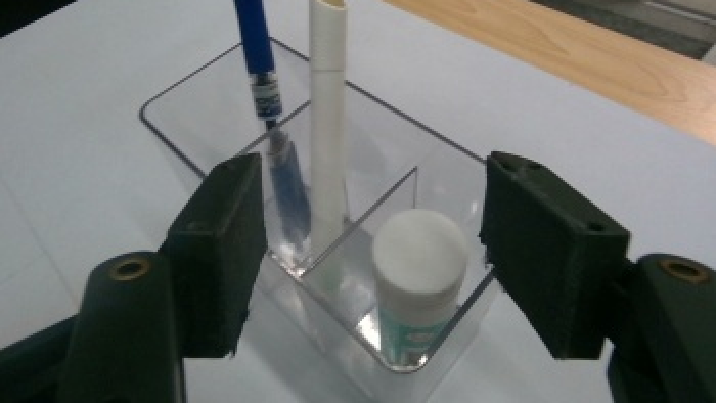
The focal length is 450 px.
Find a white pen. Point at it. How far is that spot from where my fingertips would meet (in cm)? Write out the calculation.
Where the fingertips would meet: at (369, 186), depth ≈ 11.2 cm
White pen: at (326, 101), depth ≈ 15.6 cm
Forward = object depth - fingertip depth = 15.6 - 11.2 = 4.4 cm
Right of the fingertips ≈ -1.2 cm
Down from the fingertips ≈ -2.7 cm
Distance = √(forward² + right² + down²) = √(4.4² + (-1.2)² + (-2.7)²) = 5.3 cm
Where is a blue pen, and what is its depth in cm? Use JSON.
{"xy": [254, 50], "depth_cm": 17.7}
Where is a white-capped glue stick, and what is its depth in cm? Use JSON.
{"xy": [416, 275], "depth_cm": 11.4}
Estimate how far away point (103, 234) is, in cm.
25.2
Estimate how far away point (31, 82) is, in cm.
34.7
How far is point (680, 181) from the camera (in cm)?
23.6
